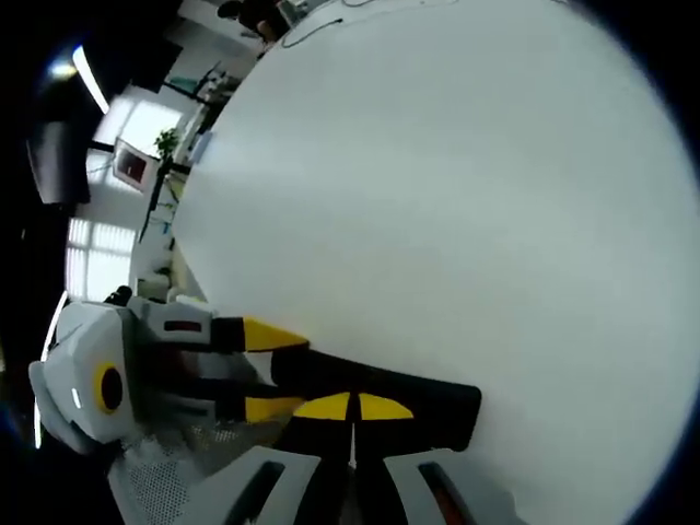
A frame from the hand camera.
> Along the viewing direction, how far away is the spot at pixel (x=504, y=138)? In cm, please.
10.1 cm
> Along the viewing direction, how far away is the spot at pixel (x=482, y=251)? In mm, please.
109 mm
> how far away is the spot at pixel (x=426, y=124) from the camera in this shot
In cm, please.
13.3 cm
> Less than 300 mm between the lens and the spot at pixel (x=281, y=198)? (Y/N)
Y
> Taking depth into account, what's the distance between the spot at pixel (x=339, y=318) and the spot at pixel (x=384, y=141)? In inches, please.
5.4 in
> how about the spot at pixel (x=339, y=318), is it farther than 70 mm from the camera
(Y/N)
Y
